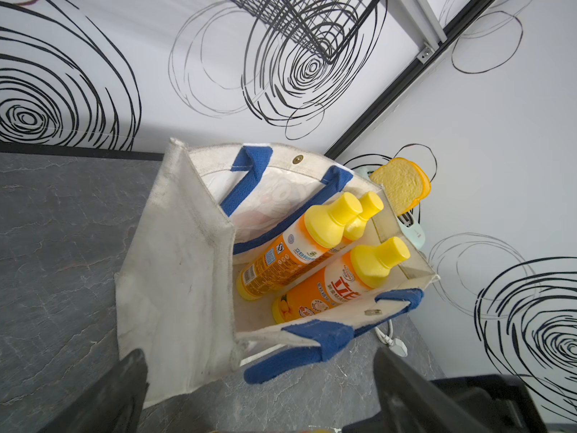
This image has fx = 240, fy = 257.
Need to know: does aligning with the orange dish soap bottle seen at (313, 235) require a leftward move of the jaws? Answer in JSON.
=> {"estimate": false}
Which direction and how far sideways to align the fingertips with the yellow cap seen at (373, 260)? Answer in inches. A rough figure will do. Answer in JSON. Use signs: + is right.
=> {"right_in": 5}
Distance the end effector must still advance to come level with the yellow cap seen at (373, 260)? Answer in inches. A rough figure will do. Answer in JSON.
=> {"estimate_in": 7}
